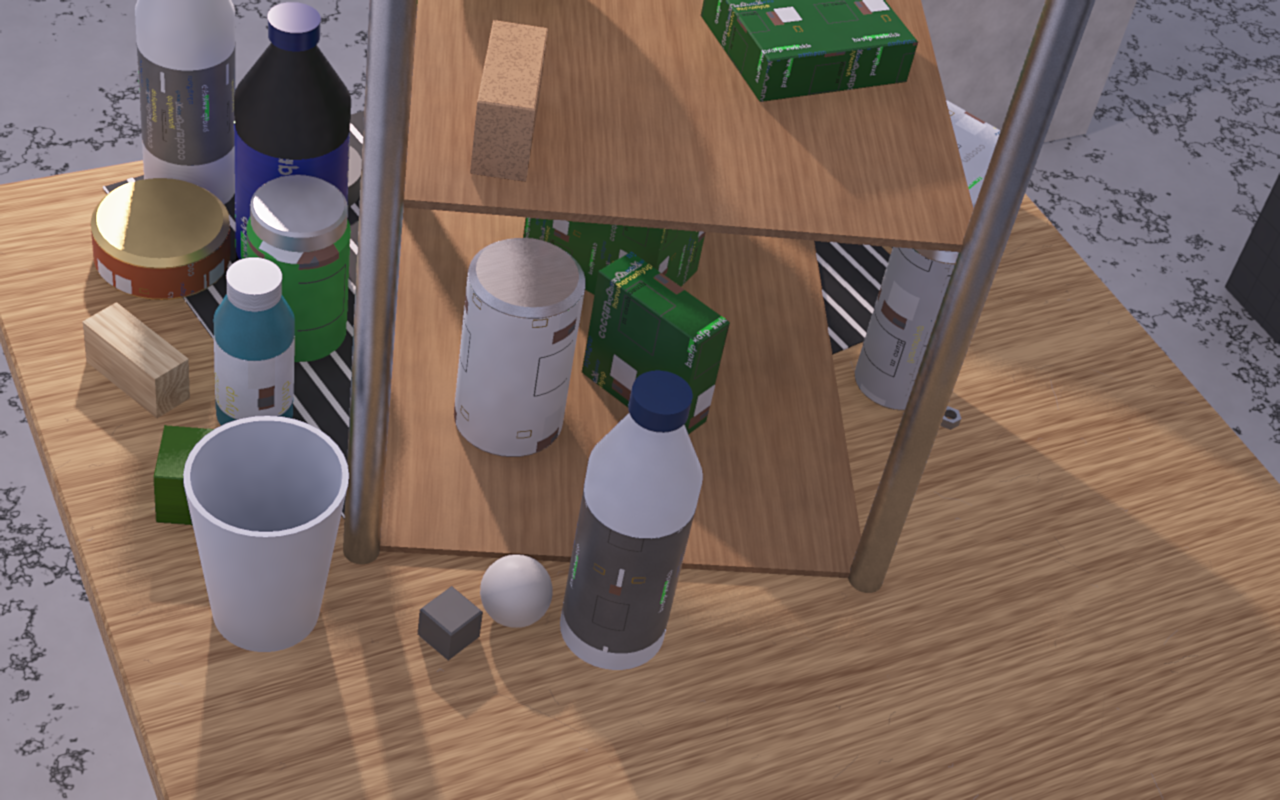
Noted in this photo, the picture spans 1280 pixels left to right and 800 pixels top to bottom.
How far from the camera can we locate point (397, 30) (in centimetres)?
82.3

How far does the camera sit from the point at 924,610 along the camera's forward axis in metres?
1.113

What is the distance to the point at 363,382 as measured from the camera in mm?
974

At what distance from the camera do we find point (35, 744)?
1.760m

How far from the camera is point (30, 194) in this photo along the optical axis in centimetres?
125.4

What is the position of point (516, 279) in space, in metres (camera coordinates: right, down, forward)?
(-0.069, -0.067, 1.071)

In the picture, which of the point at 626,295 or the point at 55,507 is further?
the point at 55,507

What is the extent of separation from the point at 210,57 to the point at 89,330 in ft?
0.611

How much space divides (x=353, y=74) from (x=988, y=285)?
1.716 m

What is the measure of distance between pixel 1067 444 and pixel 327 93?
512 millimetres

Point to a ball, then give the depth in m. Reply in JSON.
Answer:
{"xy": [516, 591], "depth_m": 1.035}

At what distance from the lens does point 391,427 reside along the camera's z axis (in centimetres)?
114.5

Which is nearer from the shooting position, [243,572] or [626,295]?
[243,572]

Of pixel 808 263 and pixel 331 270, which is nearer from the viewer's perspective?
pixel 331 270

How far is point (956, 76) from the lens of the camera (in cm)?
245.7

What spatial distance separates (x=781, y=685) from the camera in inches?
41.75

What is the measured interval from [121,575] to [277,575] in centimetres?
12.8

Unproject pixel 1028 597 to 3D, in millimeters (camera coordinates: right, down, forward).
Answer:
(229, 116, 1131)

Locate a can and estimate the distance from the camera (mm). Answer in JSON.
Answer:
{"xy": [160, 238], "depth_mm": 1188}
